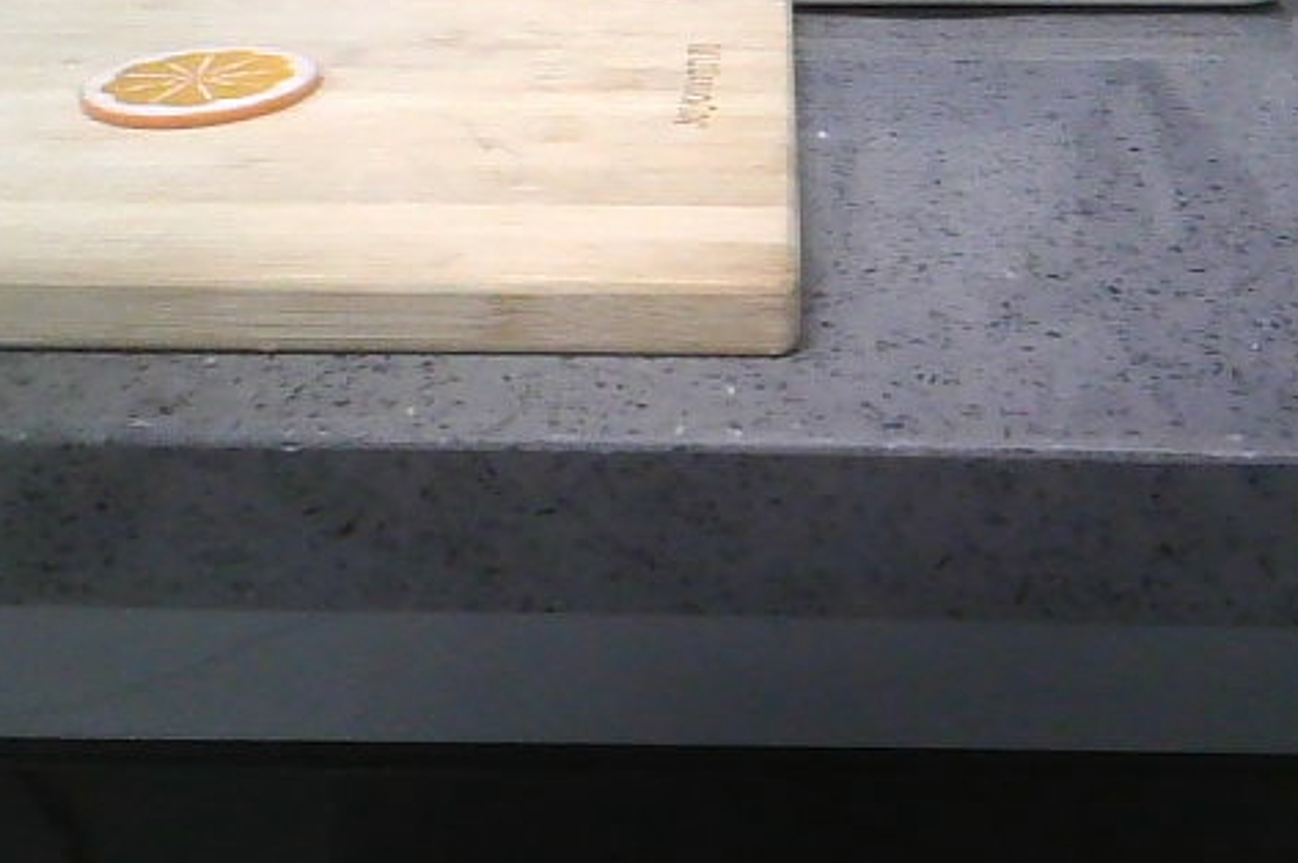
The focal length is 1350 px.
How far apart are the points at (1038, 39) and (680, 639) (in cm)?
28.5
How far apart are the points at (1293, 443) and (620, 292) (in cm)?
12.9
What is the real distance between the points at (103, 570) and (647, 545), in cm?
10.4
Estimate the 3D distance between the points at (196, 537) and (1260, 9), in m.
0.40
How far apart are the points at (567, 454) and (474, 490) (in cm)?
2.0
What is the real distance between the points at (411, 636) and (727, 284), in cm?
10.4
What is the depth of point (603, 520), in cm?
25.2
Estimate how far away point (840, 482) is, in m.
0.25
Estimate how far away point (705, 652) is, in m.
0.29
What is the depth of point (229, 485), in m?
0.25
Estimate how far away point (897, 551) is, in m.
0.25
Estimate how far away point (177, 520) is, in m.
0.25
